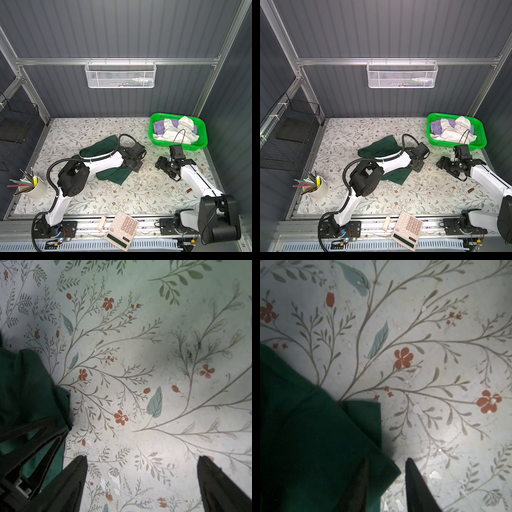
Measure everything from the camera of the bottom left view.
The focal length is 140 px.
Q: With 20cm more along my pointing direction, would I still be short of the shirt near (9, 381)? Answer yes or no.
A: No.
